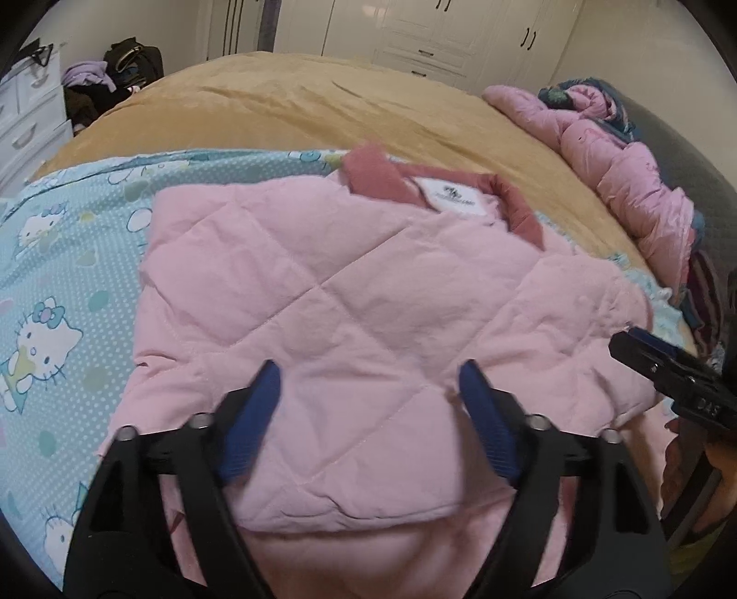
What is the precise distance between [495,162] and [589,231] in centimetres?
24.7

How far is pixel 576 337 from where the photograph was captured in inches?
5.76

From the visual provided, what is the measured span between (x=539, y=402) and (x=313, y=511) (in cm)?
10.9

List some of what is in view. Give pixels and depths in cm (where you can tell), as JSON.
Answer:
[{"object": "teal cartoon-print sheet", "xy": [69, 258]}, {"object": "tan bedspread", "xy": [323, 115], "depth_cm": 41.9}]

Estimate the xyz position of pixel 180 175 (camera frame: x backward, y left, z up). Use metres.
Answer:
(-0.232, 0.197, 0.124)

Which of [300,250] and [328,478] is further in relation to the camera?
[300,250]

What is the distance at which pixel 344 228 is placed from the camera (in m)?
0.150

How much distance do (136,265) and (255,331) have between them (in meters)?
0.163

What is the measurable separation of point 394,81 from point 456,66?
5.018 feet

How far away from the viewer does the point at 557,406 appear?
11.0 cm

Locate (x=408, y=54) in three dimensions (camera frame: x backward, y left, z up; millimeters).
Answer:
(-1663, -322, 1916)

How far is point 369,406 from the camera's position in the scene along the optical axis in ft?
0.329

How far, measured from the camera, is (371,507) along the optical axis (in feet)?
0.252

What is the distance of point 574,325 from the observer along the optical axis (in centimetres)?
14.9

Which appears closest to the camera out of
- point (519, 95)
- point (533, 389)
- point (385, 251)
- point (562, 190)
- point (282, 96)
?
point (533, 389)

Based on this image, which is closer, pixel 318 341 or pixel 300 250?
pixel 318 341

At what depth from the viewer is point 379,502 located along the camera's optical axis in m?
0.078

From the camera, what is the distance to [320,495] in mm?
76
